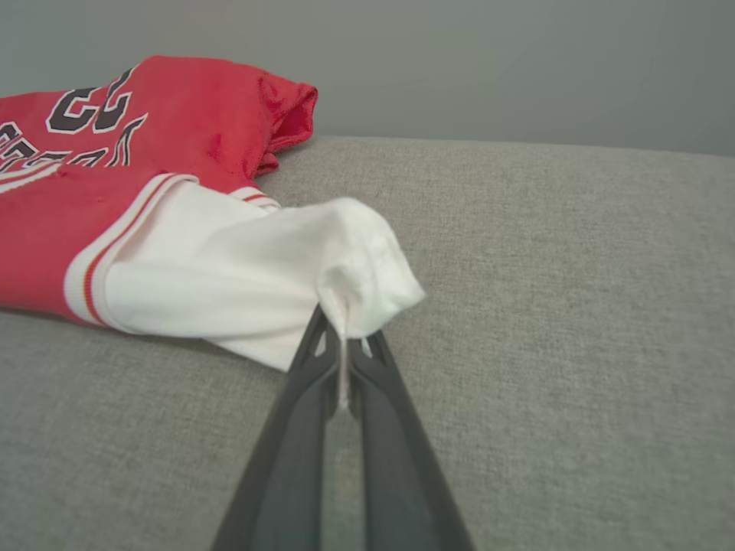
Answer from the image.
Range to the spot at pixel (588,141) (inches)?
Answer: Approx. 15.6 inches
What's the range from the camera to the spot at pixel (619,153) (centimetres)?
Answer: Approx. 21.1 centimetres
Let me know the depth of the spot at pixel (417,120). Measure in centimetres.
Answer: Approx. 41.5 centimetres
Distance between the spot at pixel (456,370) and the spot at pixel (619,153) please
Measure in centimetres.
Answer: Approx. 16.4 centimetres
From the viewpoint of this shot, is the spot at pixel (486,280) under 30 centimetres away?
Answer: Yes
